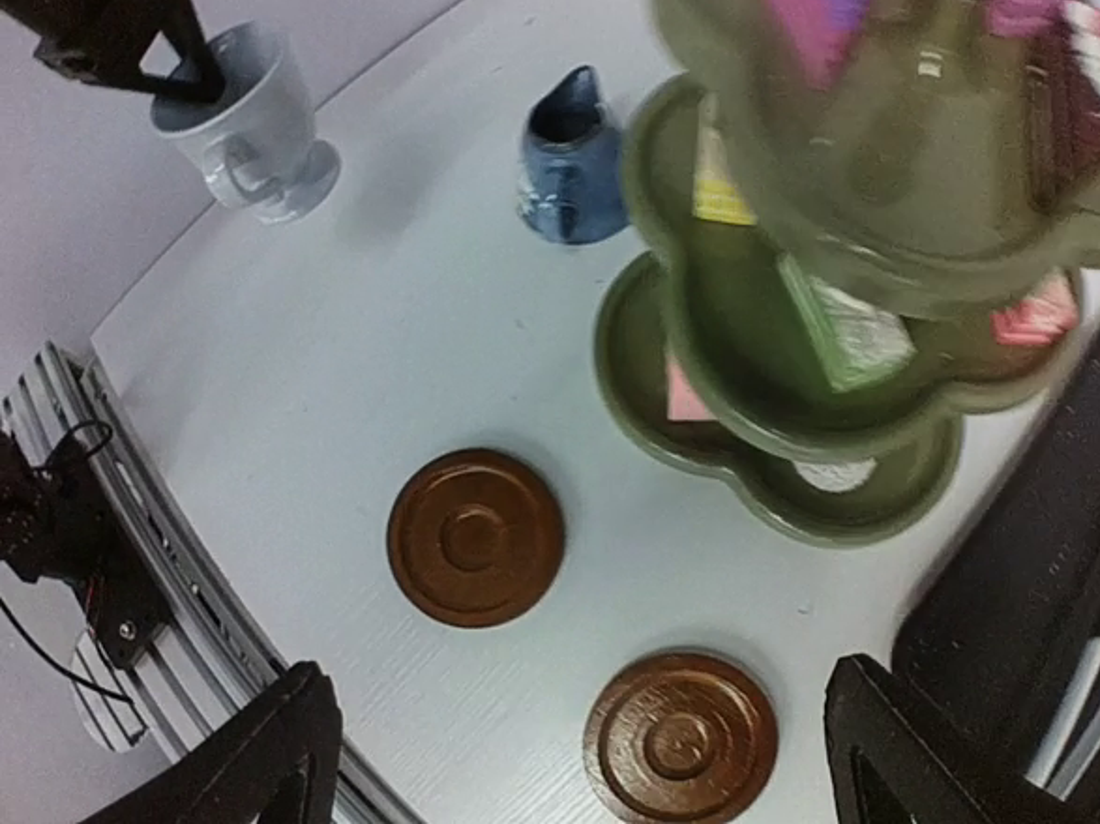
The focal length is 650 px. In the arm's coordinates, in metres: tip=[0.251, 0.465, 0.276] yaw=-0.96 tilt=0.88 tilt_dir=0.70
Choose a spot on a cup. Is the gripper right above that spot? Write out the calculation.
Cup: at (259, 158)
Spot straight below the gripper: (636, 658)
Offset right in the picture ≈ -0.173 m
Offset up in the picture ≈ 0.229 m
Picture right, in the arm's axes = (cos(yaw), sin(yaw)) = (cos(-0.96), sin(-0.96)) = (0.574, -0.819)
Picture up, in the arm's axes = (-sin(yaw), cos(yaw)) = (0.819, 0.574)
Move = offset right × picture right + offset up × picture up = -0.173 × (0.574, -0.819) + 0.229 × (0.819, 0.574) = (0.088, 0.273) m
Target = tip + move = (0.251, 0.465) + (0.088, 0.273) = (0.339, 0.738) m
Distance to move = √(0.088² + 0.273²) = 0.287 m
Lined up (within 0.02 m)? 0.287 ≥ 0.02, so no
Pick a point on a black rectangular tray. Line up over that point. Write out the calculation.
Black rectangular tray: at (997, 632)
Spot straight below the gripper: (636, 658)
Offset right in the picture ≈ 0.226 m
Offset up in the picture ≈ -0.010 m (measured parallel to the ground, though from here the point appears above the landing spot)
Picture right, in the arm's axes = (cos(yaw), sin(yaw)) = (cos(-0.96), sin(-0.96)) = (0.574, -0.819)
Picture up, in the arm's axes = (-sin(yaw), cos(yaw)) = (0.819, 0.574)
Move = offset right × picture right + offset up × picture up = 0.226 × (0.574, -0.819) + (-0.010) × (0.819, 0.574) = (0.122, -0.191) m
Target = tip + move = (0.251, 0.465) + (0.122, -0.191) = (0.373, 0.274) m
Distance to move = √(0.122² + (-0.191)²) = 0.227 m
Lined up to begin with (within 0.02 m)? 0.227 ≥ 0.02, so no
